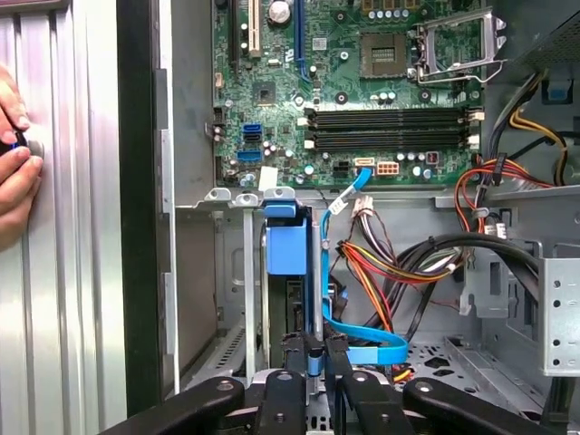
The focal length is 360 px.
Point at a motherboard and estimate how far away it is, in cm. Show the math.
Position in the image: (321, 100)
Edges: (214, 94), (482, 94)
Size in the image = 482 - 214 = 268 px
Physical size ≈ 24.6 cm
Depth = focal length * physical size / size in the image = 360 * 24.6 / 268 = 33.0 cm
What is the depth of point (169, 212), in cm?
19.1
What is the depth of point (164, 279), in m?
0.192
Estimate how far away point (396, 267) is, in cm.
28.8
